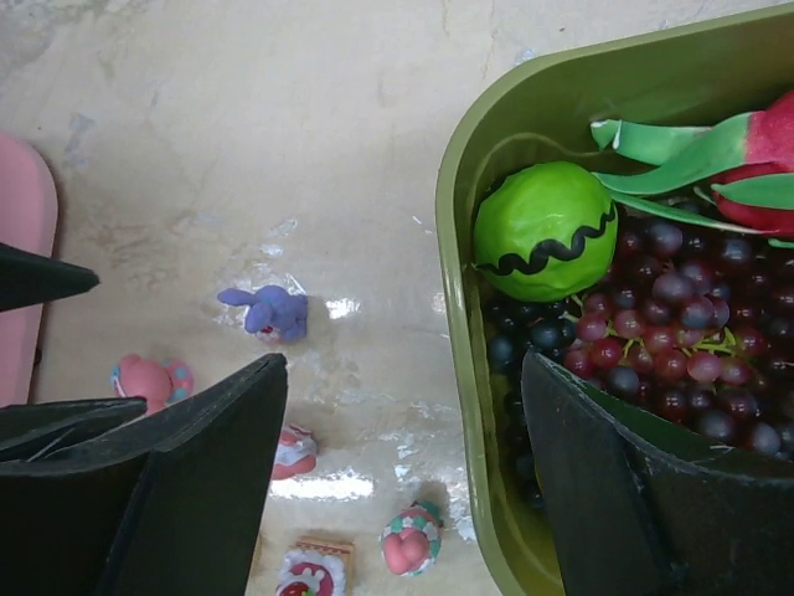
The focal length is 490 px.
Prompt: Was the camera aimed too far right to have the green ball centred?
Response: no

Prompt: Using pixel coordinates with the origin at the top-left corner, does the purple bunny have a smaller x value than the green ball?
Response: yes

